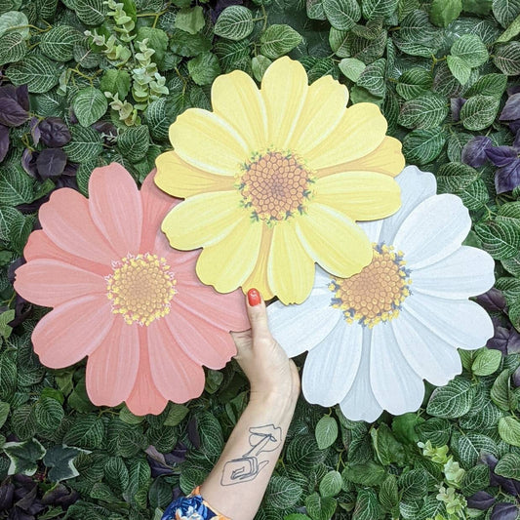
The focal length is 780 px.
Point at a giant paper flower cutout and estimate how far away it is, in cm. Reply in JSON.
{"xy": [393, 309], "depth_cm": 91.3}
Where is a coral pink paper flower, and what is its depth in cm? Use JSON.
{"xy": [124, 296], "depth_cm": 91.5}
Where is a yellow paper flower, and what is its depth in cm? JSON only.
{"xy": [278, 180], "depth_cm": 90.1}
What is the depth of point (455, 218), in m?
0.918
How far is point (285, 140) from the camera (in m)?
0.903
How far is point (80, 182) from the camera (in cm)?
100.3
